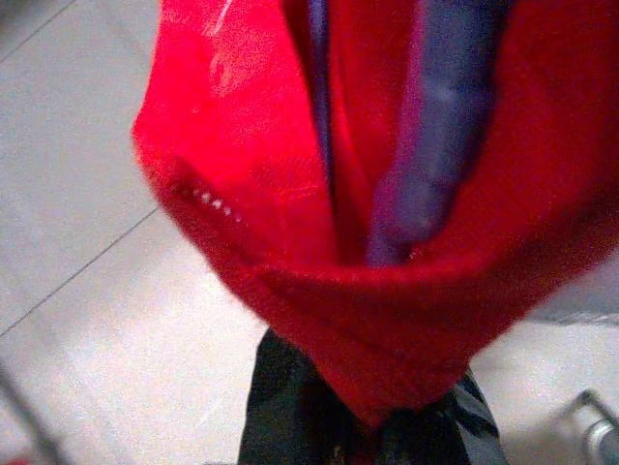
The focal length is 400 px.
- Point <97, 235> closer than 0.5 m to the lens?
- no
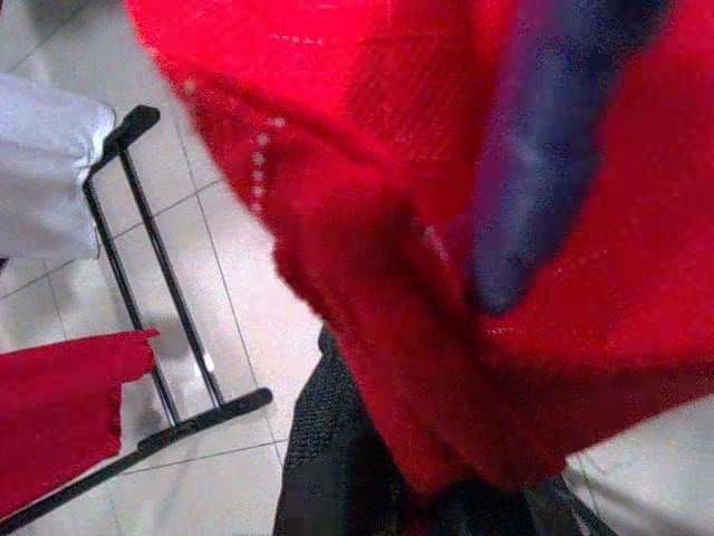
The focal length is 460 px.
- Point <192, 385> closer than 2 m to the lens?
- yes
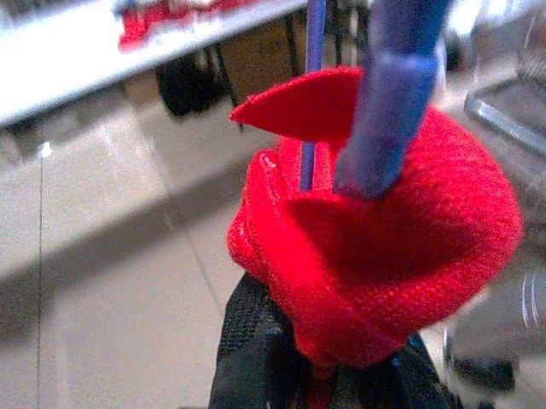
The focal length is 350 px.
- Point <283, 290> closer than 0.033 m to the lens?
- no
